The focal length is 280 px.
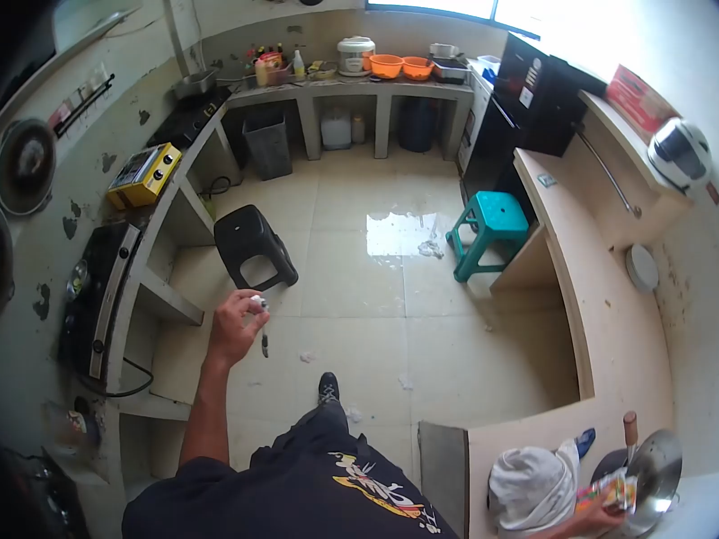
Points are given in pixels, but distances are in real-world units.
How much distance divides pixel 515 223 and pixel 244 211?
1.39 meters

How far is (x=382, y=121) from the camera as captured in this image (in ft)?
6.04

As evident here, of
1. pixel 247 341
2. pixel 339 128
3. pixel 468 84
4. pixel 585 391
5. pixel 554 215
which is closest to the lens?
pixel 247 341

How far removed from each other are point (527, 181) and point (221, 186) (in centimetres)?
198.0

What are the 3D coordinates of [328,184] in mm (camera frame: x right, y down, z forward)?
(-240, -644, 2034)

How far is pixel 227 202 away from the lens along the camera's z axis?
76.18 inches

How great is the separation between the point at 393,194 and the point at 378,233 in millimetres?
380

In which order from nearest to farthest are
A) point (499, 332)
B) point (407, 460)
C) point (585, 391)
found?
1. point (585, 391)
2. point (407, 460)
3. point (499, 332)

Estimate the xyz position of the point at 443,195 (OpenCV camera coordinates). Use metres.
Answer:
(0.624, -0.559, 1.959)

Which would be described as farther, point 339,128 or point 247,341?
point 339,128

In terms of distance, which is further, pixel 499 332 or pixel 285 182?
pixel 285 182

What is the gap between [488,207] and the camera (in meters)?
1.28

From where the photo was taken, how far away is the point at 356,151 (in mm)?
2307

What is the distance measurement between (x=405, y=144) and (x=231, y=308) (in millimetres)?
2171

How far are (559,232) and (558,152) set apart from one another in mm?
597

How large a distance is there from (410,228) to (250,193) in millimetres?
1290

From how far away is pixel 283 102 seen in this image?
1.67 m

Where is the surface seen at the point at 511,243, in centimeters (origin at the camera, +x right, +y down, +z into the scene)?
(87.5, -15.6, 142.4)

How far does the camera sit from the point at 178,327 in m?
1.19

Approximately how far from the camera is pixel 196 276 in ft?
5.29

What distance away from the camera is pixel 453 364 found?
1365mm

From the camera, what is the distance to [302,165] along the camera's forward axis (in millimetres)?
2106
